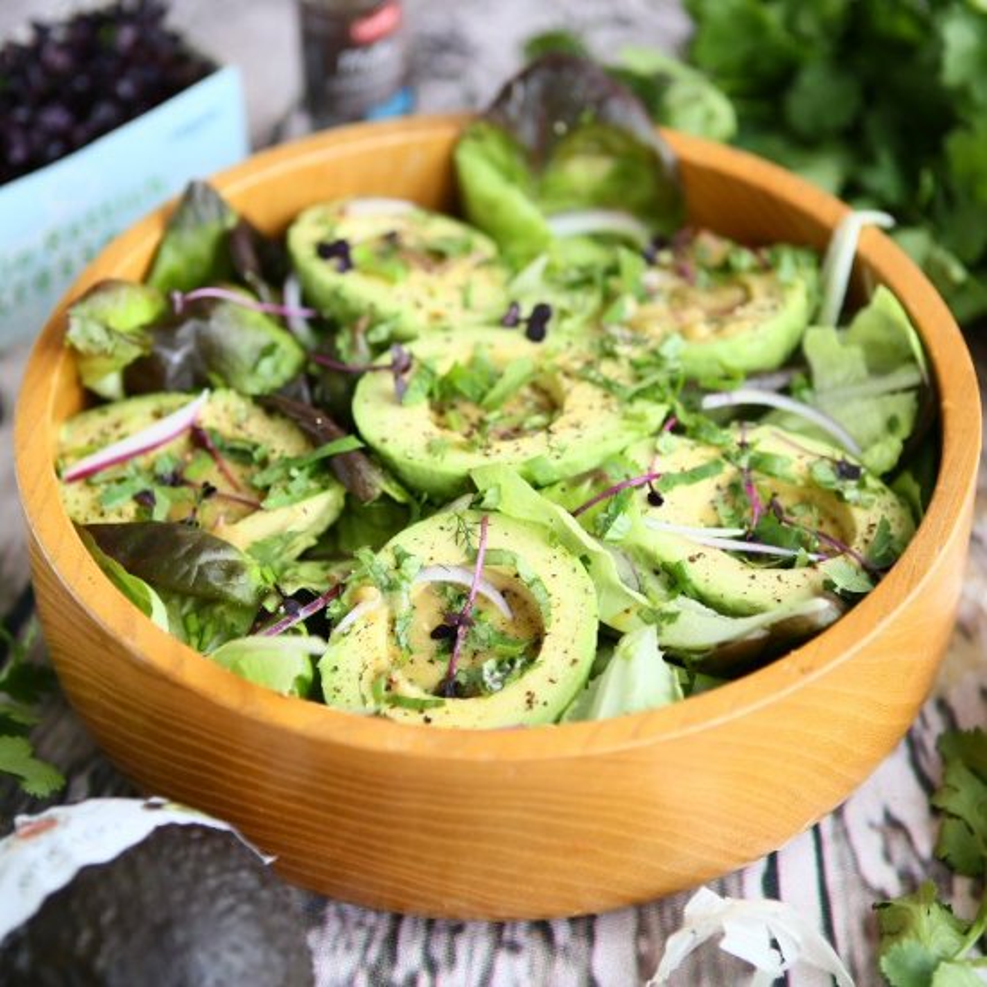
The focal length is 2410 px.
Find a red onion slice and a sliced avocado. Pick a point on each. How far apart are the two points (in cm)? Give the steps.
Red onion slice: at (727, 542), depth ≈ 66.6 cm
Sliced avocado: at (494, 411), depth ≈ 70.4 cm
Difference across the image ≈ 7.4 cm
Depth difference = 70.4 - 66.6 = 3.8 cm
Distance = √(difference across the image² + depth difference²) = √(7.4² + 3.8²) = 8.3 cm
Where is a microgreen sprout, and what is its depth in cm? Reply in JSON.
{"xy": [467, 609], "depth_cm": 64.4}
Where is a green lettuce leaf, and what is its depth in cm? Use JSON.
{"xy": [564, 157], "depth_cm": 78.7}
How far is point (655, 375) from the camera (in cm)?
70.4
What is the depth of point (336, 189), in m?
0.797
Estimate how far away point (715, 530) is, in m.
0.669
